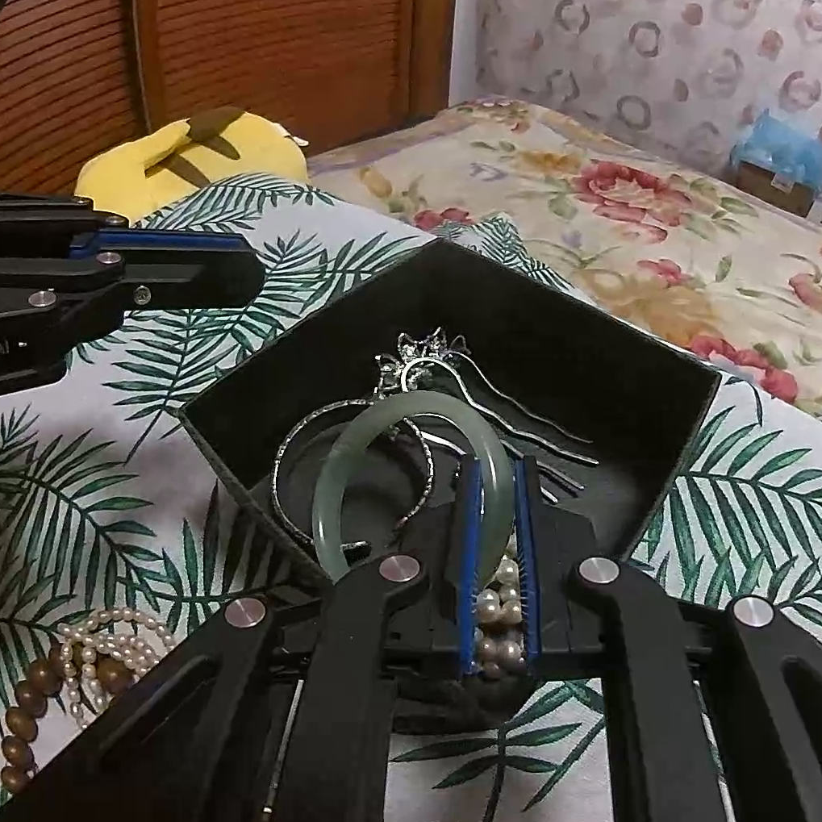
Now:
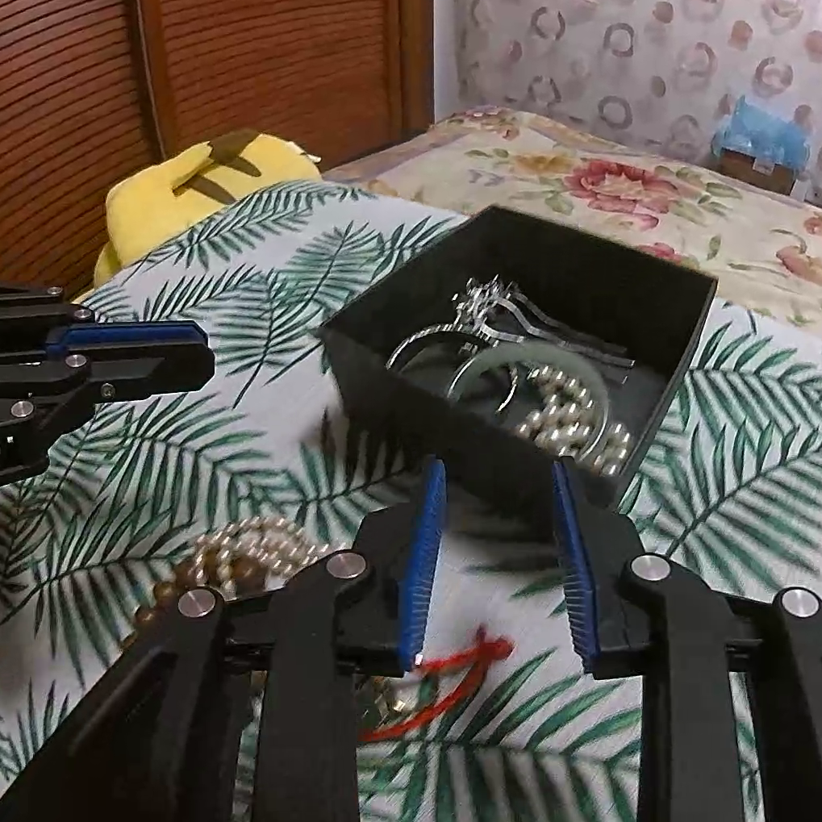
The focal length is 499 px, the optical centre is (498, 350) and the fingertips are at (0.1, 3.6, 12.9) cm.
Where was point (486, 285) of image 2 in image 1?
[423, 341]
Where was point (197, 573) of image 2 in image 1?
[65, 664]
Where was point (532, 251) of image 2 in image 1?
[482, 300]
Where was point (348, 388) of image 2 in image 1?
[222, 480]
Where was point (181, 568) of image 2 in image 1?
[53, 653]
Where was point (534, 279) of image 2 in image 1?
[486, 337]
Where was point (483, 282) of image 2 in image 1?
[420, 337]
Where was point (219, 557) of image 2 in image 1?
[83, 654]
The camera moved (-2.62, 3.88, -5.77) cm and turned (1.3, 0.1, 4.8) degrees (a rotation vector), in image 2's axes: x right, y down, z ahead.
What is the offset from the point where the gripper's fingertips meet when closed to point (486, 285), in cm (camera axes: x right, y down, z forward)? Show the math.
Same point in image 1: (423, 341)
Lens distortion: small
Corrected for the turn = (423, 341) rotated by (-1.3, -0.1, -4.8) degrees = (422, 359)
Shift in y = 359 - 285 = 74 px
Pixels from centre = 359 - 350 = 9 px
Depth = (focal length * move down - pixels from centre * move ahead) / shift = (499 * 3.88 - 9 * (-5.77)) / 74 = (1936.12 - (-51.93)) / 74 = 1988.05 / 74 = 26.9 cm
Right of the camera = (x - centre x) * depth / focal length = (486 - 498) * 26.9 / 499 = -0.6 cm
Down from the camera = (y - centre y) * depth / focal length = (285 - 350) * 26.9 / 499 = -3.5 cm
From the fingertips = (right, down, depth) - fingertips = (-0.6, -3.5, 26.9) - (0.1, 3.6, 12.9) = (-0.7, -7.1, 14.0) cm
Between the fingers? no
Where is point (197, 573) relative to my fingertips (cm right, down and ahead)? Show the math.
Same point in image 1: (65, 664)
Lens distortion: too large to triangulate
Depth ≈ 15.0 cm
Right of the camera ≈ -11.4 cm
Down from the camera ≈ 8.5 cm
From the fingertips = (right, down, depth) - fingertips = (-11.4, 8.5, 15.0) - (0.1, 3.6, 12.9) = (-11.5, 4.9, 2.1) cm
Between the fingers? no
